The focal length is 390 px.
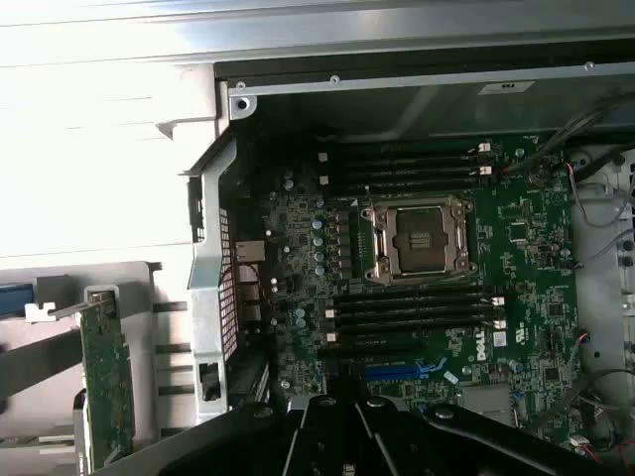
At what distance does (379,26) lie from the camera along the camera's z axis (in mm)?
366

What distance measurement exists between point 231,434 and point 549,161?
373 mm

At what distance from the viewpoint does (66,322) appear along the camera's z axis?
0.361 m

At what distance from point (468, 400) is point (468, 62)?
0.915ft

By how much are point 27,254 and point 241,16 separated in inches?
12.08

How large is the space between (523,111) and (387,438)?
0.298 meters

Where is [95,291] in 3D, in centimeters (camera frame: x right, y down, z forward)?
(-18.5, 4.0, 32.5)

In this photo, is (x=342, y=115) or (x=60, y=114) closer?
(x=342, y=115)

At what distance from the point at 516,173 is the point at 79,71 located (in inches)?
16.62

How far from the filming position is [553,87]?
0.832 feet

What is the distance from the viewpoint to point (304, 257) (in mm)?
353

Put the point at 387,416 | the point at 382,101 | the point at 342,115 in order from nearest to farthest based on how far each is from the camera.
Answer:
the point at 387,416 → the point at 382,101 → the point at 342,115

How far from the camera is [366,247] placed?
354 mm

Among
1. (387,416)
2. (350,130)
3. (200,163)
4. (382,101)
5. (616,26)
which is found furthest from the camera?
(616,26)

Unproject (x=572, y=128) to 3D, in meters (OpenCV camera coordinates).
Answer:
(0.186, -0.083, 0.280)

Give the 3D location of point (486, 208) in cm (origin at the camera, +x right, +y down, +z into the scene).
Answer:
(15.6, -3.1, 35.6)

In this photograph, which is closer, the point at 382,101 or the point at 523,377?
the point at 382,101

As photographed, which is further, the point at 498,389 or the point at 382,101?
the point at 498,389

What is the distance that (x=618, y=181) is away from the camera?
358mm

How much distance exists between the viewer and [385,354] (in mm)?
351

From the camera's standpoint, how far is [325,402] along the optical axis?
0.350 feet

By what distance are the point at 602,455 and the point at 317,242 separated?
0.324m

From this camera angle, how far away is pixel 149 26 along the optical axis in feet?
1.218
